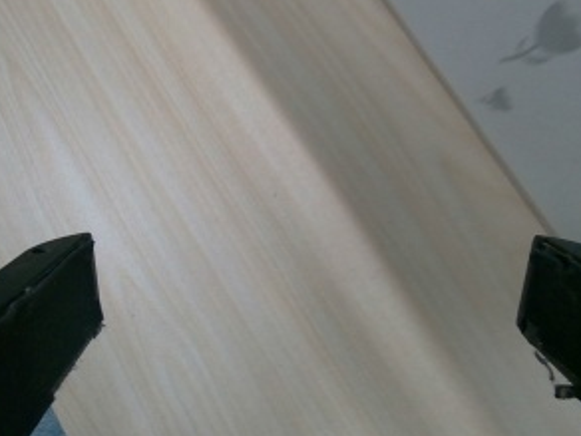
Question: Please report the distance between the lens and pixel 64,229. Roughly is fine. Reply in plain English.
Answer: Estimated at 227 millimetres.

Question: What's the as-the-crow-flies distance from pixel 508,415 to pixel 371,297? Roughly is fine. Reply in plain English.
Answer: Approximately 85 millimetres.

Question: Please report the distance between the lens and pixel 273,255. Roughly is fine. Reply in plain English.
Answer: 225 millimetres.

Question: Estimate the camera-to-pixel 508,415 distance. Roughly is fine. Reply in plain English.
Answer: Somewhere near 212 millimetres.

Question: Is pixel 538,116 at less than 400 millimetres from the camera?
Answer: yes

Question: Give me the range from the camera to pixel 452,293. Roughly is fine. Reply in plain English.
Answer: I'd say 222 millimetres.

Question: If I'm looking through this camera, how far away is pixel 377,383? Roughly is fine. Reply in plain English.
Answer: Somewhere near 214 millimetres.

